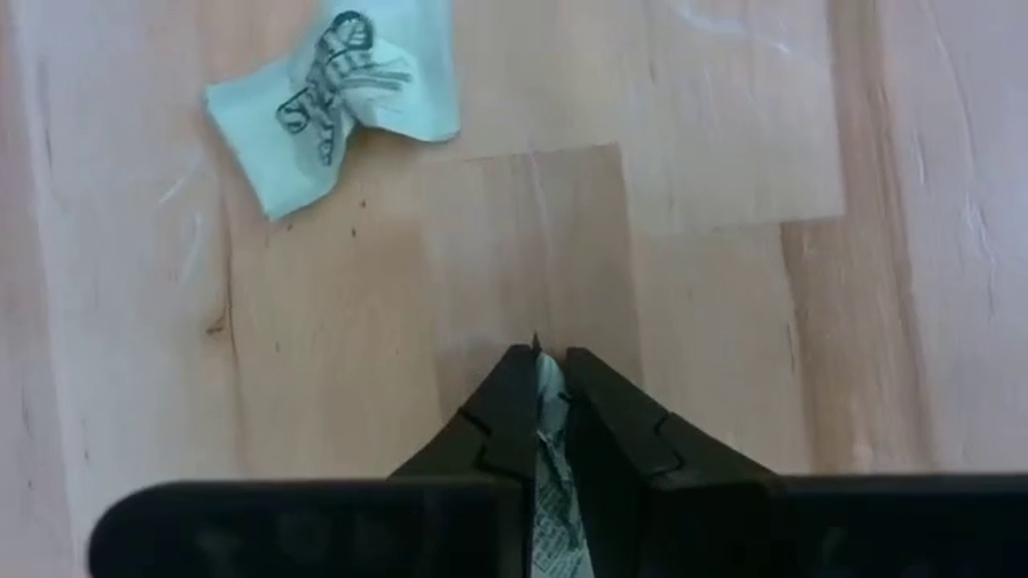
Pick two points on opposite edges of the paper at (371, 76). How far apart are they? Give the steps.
Actual size ≈ 5.0 cm
Endpoints: (229, 143), (450, 40)
Size in pixels = √((450 − 229)² + (143 − 40)²) = 244 px
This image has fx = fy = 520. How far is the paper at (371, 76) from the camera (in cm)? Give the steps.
Distance from the camera = focal length × actual size ÷ size in pixels = 520 × 5.0 ÷ 244 = 10.7 cm
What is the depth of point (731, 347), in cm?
10.7
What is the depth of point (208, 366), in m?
0.11
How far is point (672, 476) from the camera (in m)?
0.06
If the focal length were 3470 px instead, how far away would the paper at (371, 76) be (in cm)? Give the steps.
Distance from the camera = focal length × actual size ÷ size in pixels = 3470 × 5.0 ÷ 244 = 71.1 cm
